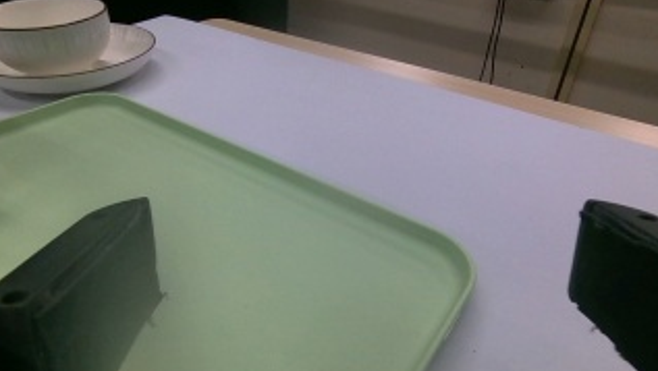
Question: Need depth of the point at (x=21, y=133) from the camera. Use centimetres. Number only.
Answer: 36.4

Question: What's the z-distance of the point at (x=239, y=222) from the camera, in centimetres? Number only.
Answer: 27.9

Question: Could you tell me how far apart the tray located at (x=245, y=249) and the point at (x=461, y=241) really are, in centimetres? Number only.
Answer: 12.9

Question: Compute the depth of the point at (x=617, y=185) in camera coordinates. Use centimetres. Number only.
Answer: 32.8

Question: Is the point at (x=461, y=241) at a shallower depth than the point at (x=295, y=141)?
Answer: yes

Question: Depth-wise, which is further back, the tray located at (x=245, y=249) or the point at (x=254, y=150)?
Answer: point at (x=254, y=150)

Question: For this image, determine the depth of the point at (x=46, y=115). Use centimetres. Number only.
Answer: 38.3

